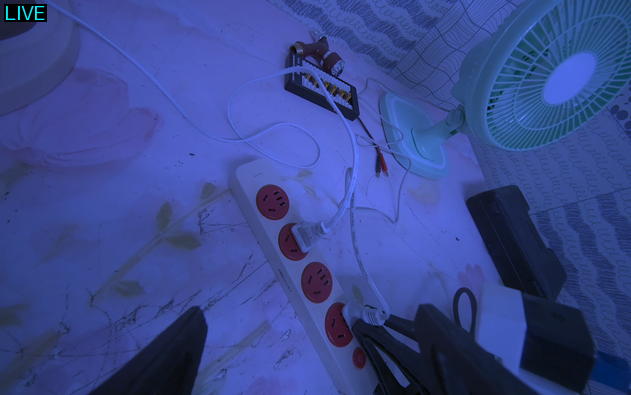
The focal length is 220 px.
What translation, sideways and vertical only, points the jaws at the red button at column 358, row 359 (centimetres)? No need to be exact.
Right 5 centimetres / down 15 centimetres
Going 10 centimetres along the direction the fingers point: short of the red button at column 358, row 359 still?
No
